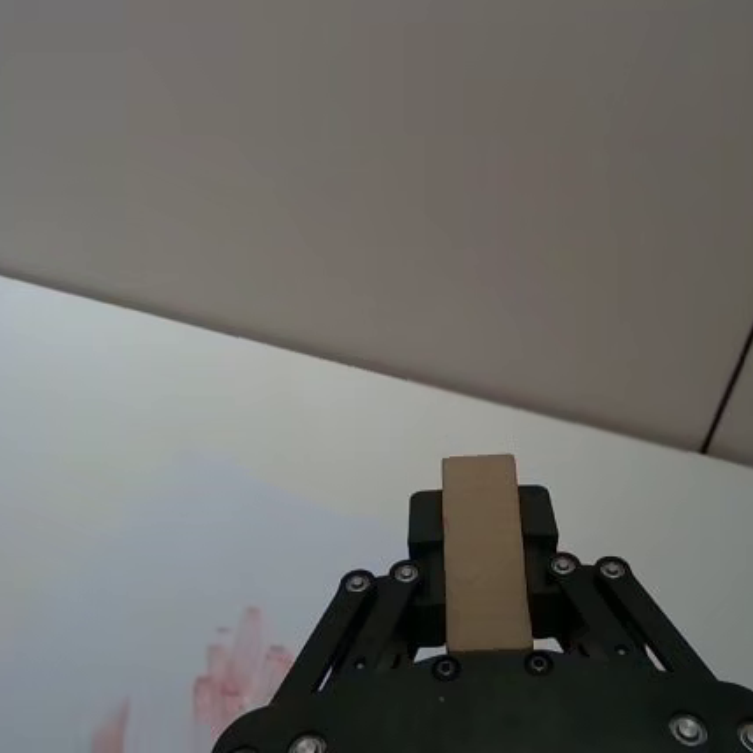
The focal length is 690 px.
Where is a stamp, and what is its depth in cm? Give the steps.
Pixel: (481, 555)
Endpoints: (445, 555), (524, 550)
Apparent size = √((524 - 445)² + (555 - 550)²) = 79 px
Actual size ≈ 1.7 cm
Depth = focal length × actual size / apparent size = 690 × 1.7 / 79 = 14.8 cm
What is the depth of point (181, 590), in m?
0.331
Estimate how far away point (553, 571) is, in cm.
14.7
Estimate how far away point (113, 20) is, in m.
0.402
